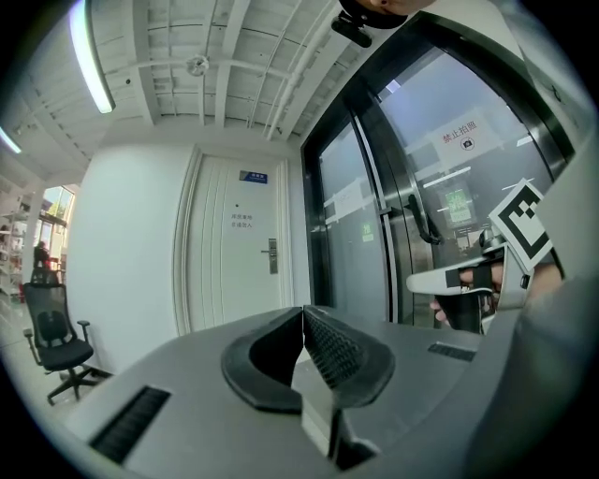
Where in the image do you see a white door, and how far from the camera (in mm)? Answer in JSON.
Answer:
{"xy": [241, 248], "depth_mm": 1202}

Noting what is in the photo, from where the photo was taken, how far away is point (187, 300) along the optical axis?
0.925 metres

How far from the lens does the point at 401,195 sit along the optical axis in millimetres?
677

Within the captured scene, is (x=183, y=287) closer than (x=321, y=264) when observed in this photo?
Yes

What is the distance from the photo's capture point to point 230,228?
1.191 metres

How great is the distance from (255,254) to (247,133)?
1.421 metres

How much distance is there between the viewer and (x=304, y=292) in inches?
52.91

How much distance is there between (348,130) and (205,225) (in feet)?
5.056

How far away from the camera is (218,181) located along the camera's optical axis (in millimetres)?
1202

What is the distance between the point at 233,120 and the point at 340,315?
2130 millimetres

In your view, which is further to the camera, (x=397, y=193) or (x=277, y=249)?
(x=277, y=249)

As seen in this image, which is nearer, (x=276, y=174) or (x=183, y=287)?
(x=183, y=287)

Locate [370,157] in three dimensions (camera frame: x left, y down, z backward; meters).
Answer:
(-0.477, -0.561, -0.843)

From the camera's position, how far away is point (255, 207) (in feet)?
4.344

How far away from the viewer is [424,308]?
544 mm

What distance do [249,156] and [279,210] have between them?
0.694 meters

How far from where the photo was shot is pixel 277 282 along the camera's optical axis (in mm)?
1283

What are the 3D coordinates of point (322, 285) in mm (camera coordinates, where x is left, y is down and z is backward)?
(-213, 468, -1355)
